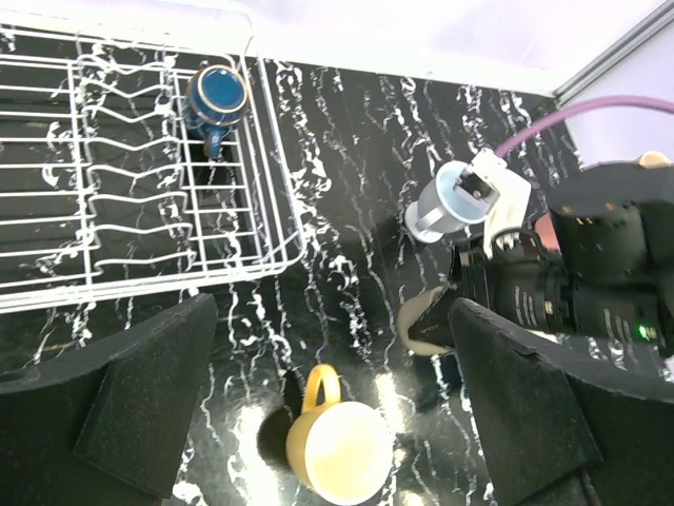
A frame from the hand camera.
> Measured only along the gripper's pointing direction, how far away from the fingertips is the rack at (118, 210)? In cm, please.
Approx. 24.2 cm.
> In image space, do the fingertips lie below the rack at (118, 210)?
Yes.
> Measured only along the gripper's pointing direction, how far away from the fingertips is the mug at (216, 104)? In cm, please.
Approx. 30.7 cm.
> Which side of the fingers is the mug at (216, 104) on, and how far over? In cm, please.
Looks like 12.5 cm to the left.
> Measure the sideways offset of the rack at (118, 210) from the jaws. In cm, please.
Something like 23.9 cm to the left.
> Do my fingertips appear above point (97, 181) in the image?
No.
